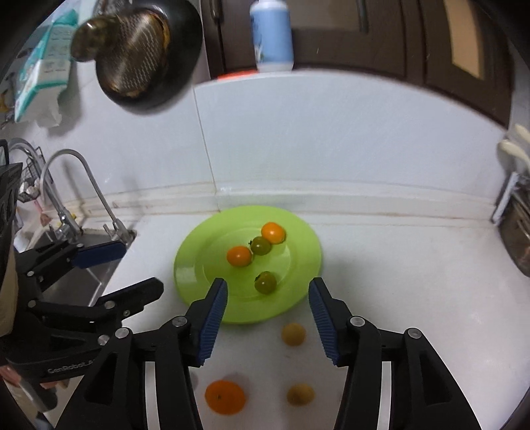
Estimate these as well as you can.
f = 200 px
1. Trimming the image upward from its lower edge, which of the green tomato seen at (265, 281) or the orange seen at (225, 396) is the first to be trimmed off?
The orange
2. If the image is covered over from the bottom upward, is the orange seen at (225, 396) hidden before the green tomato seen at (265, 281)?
Yes
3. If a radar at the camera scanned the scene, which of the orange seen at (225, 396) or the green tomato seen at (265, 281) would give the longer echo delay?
The green tomato
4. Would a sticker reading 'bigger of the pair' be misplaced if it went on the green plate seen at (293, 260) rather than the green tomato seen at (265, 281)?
No
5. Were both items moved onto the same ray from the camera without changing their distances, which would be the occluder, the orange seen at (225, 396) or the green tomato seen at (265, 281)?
The orange
